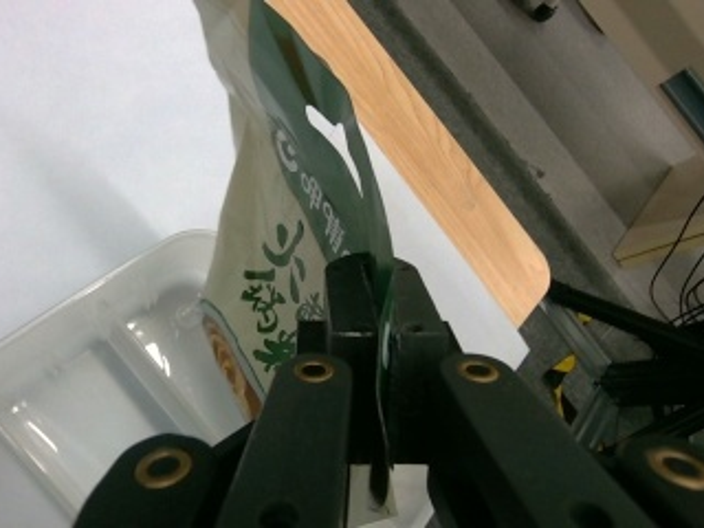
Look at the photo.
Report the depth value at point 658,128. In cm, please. 173.4 centimeters.
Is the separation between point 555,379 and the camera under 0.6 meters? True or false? False.
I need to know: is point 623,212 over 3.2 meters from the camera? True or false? False.
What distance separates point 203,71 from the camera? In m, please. 0.290 meters.
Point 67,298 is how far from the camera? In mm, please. 221 millimeters.
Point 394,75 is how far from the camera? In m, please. 0.392 meters.
